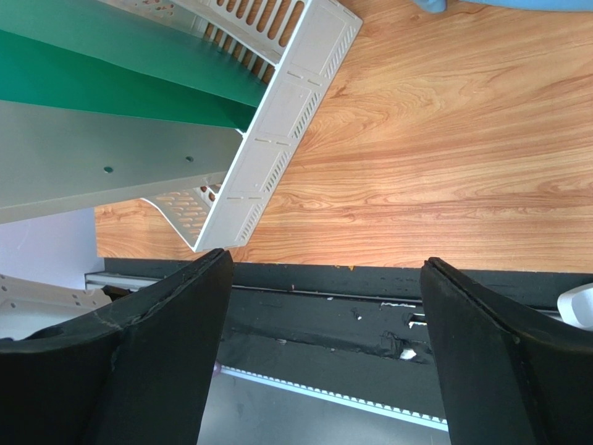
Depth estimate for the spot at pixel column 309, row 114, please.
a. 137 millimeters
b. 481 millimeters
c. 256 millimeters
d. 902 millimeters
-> b
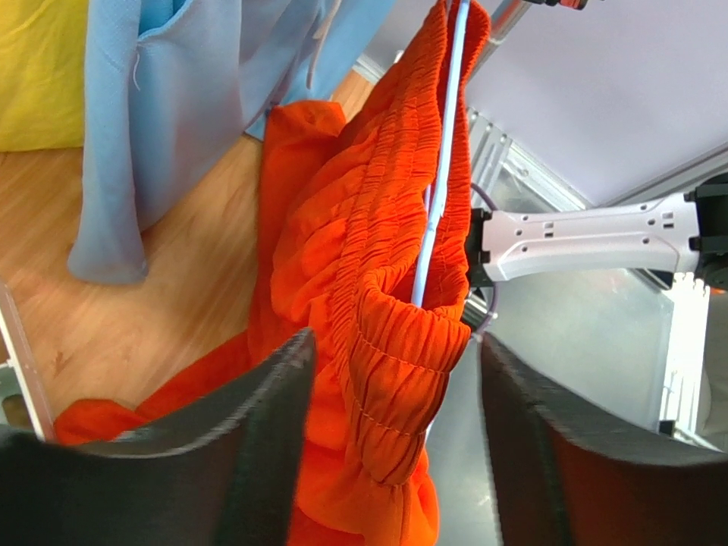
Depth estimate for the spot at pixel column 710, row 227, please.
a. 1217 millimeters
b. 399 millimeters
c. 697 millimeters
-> b
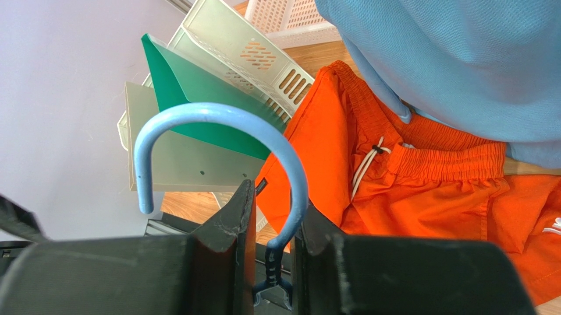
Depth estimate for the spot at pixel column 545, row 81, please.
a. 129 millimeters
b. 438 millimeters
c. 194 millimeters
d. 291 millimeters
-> c
